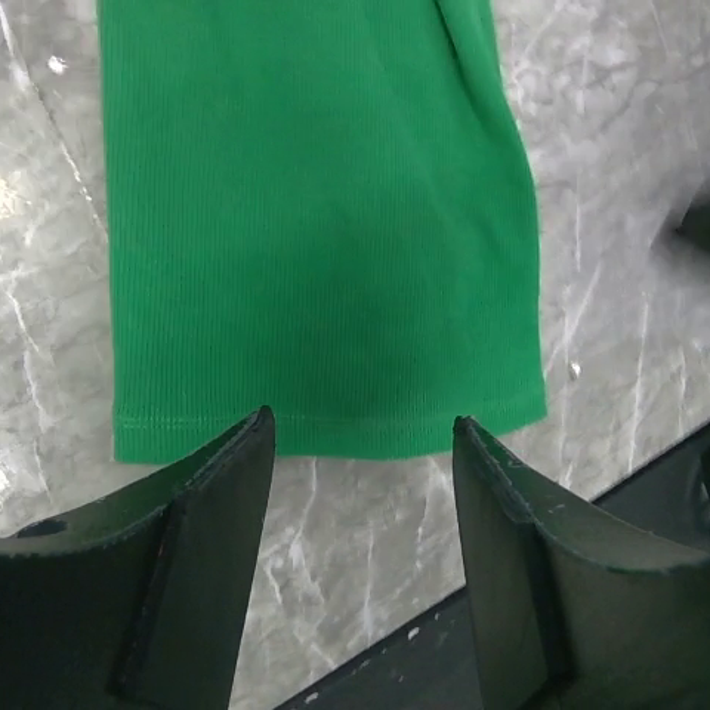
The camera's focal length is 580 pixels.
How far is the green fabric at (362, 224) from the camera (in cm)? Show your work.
Actual size ≈ 16.8 cm
Edges: (112, 233), (536, 219)
Apparent size = √((536 − 112)² + (233 − 219)²) = 424 px
Depth = focal length × actual size ÷ apparent size = 580 × 16.8 ÷ 424 = 23.0 cm
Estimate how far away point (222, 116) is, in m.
0.199
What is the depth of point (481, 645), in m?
0.106
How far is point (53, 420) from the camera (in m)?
0.193
